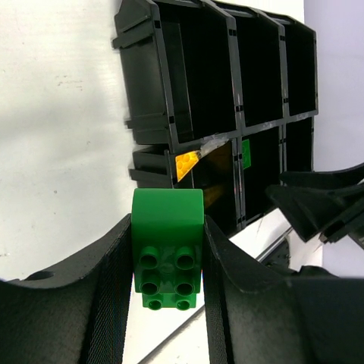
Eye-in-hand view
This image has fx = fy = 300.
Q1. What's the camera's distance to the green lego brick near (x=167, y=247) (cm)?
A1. 12.9 cm, roughly.

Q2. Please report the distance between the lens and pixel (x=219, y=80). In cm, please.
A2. Around 37.3 cm.

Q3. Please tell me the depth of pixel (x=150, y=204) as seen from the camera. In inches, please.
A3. The camera is 5.0 in from pixel (x=150, y=204).

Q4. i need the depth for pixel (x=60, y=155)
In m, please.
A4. Depth: 0.305 m.

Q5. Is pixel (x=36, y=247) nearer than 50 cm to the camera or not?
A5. Yes

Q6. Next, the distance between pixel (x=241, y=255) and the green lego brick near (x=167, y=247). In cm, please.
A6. Looks like 4.3 cm.

